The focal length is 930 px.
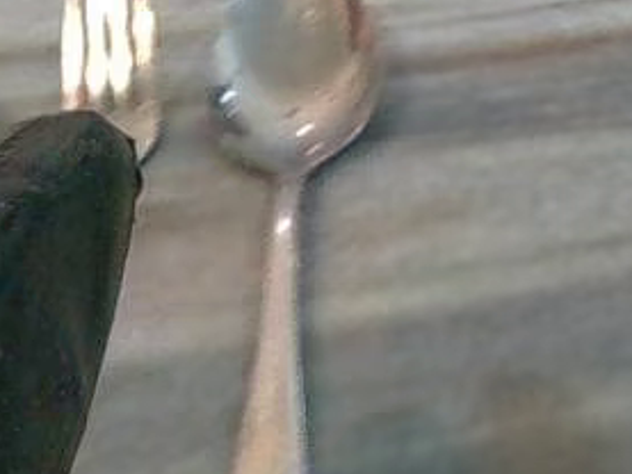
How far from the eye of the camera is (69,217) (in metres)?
0.083

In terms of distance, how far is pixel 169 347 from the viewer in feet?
0.531

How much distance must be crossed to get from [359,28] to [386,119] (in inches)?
0.85

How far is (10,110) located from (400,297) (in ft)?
0.397

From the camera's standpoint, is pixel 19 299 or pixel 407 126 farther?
pixel 407 126

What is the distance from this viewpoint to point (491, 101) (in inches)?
7.89

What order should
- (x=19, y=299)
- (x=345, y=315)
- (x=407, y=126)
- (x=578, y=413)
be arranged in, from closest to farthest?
1. (x=19, y=299)
2. (x=578, y=413)
3. (x=345, y=315)
4. (x=407, y=126)

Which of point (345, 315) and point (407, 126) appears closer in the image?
point (345, 315)

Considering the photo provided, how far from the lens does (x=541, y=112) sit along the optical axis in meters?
0.193

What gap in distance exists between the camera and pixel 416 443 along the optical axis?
0.138 metres

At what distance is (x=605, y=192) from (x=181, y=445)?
3.45 inches

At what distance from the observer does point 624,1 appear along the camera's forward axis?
0.730 feet

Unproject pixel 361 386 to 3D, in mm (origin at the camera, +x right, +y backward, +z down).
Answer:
(7, -148, 23)

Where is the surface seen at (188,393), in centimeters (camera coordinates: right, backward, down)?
(-2.0, -15.3, 2.4)

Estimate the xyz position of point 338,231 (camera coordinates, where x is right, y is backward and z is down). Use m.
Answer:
(0.004, -0.176, -0.001)

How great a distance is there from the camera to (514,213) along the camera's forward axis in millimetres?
171

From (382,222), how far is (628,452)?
65 millimetres

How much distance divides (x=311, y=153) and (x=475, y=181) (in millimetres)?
34

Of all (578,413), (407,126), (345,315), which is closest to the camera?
(578,413)

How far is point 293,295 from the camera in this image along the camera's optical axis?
0.538 ft

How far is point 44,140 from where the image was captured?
0.091 meters
